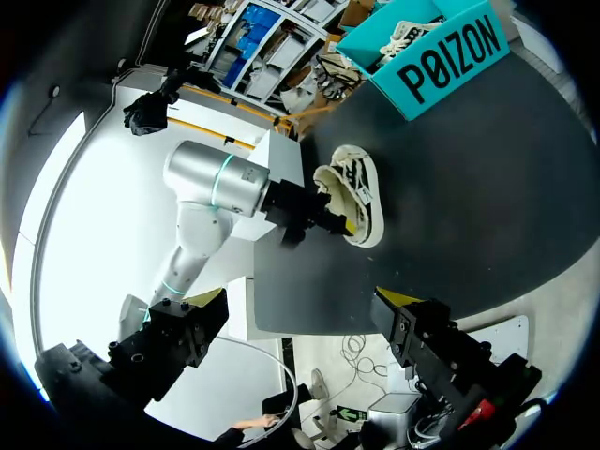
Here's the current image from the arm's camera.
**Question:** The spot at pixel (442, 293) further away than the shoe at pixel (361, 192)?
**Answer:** No

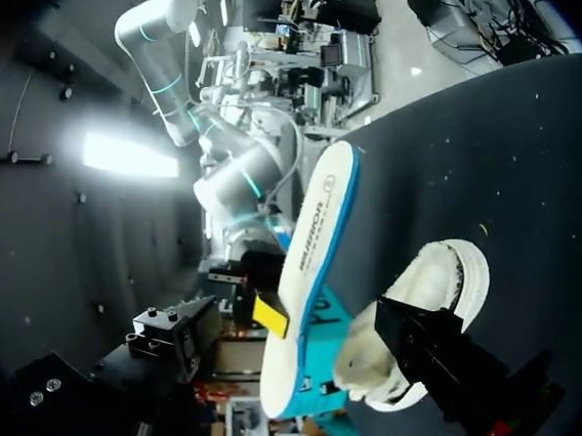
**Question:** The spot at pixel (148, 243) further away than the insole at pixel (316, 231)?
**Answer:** Yes

